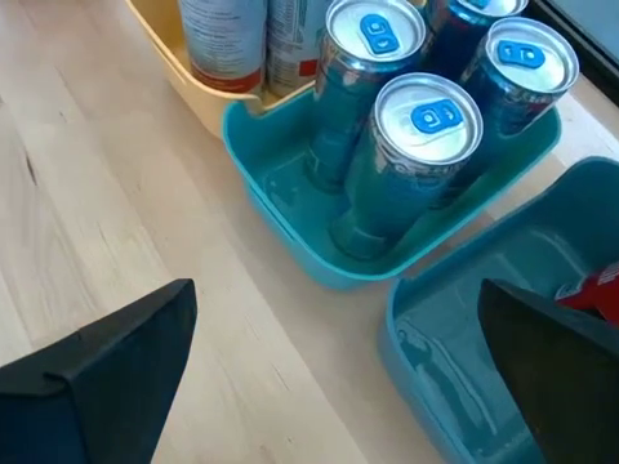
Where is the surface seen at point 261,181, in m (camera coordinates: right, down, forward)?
(-0.037, -0.039, 0.324)

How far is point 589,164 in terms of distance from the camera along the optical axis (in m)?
0.275

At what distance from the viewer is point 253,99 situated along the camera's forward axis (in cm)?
26.1

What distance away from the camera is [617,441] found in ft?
0.224

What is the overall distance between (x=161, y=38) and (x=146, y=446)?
1.087ft

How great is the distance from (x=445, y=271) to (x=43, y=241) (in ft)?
0.928

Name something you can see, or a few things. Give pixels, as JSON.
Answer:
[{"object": "teal tray", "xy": [279, 205]}]

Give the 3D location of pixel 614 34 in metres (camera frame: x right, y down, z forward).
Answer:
(1.275, -0.827, 1.740)

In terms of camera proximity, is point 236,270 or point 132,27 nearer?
point 236,270

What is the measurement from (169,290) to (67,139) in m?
0.287

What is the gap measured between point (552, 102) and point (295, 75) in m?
0.178

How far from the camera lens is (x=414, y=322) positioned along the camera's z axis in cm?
29.2

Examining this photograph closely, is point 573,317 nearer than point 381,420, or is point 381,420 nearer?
point 573,317

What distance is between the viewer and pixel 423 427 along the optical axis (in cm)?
26.6

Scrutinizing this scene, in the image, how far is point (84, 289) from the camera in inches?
10.95

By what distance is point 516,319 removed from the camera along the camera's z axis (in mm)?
93

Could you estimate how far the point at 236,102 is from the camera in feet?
0.822

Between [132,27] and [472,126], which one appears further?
[132,27]
